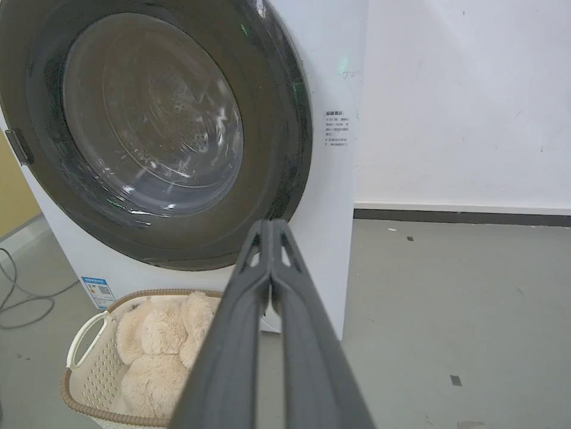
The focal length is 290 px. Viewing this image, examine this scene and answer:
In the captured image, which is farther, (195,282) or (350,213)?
(195,282)

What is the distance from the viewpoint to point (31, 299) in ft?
2.621

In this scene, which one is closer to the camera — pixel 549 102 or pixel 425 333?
pixel 425 333

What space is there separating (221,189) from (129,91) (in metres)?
0.219

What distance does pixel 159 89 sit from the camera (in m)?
0.448

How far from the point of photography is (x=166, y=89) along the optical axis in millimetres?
445

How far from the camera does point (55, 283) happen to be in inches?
33.46

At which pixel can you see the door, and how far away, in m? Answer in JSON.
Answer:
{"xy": [153, 131], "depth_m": 0.493}

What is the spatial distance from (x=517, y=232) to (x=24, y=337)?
56.69 inches

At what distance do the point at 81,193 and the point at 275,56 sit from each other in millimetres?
411

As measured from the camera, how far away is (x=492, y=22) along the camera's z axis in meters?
0.703

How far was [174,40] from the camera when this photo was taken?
38.4 centimetres

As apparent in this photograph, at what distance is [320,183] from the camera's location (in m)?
0.431

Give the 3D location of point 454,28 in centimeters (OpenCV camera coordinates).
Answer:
(41.4, -45.5, 72.1)

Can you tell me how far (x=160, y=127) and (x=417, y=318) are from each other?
684 mm

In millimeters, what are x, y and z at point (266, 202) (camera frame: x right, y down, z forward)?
(-28, -18, 427)

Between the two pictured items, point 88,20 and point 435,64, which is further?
point 435,64

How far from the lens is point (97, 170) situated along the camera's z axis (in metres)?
0.498
